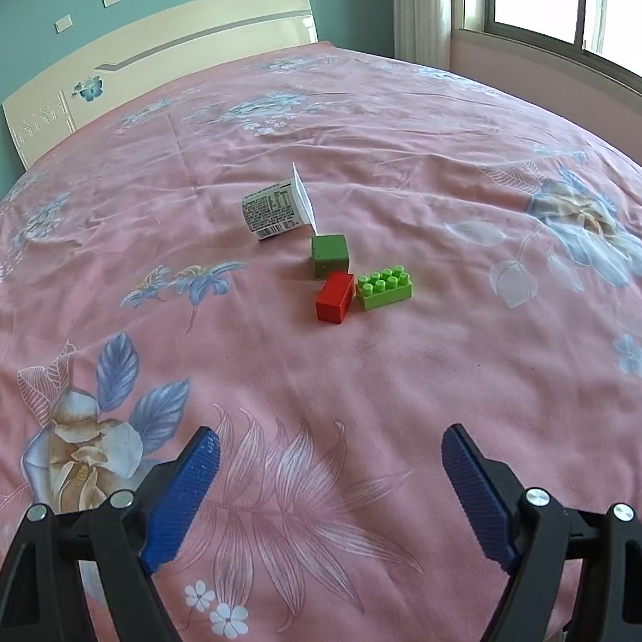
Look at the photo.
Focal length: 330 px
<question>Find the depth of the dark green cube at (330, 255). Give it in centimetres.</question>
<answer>27.1 centimetres</answer>
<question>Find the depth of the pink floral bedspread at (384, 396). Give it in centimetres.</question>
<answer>22.0 centimetres</answer>
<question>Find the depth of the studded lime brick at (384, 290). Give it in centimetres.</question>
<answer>26.1 centimetres</answer>
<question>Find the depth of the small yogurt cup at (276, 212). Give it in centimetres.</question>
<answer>29.3 centimetres</answer>
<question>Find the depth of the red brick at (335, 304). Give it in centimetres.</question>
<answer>25.2 centimetres</answer>
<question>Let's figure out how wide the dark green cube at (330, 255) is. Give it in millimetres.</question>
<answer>31 millimetres</answer>
